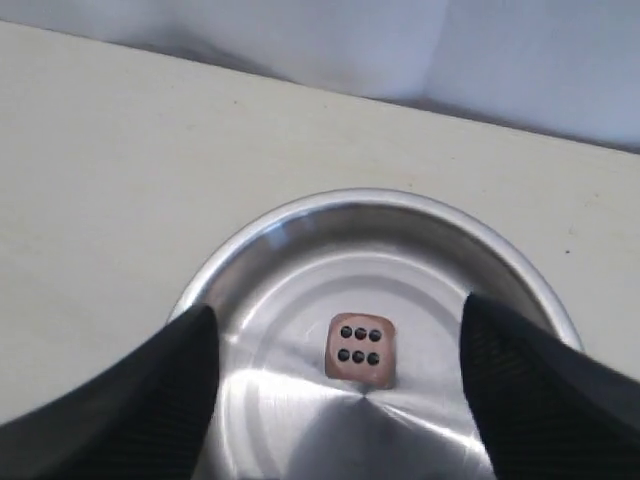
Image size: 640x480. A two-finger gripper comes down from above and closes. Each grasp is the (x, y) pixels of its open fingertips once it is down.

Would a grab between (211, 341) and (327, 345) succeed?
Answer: No

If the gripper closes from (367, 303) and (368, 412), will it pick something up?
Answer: Yes

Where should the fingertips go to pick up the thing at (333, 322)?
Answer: [[309, 346], [417, 362]]

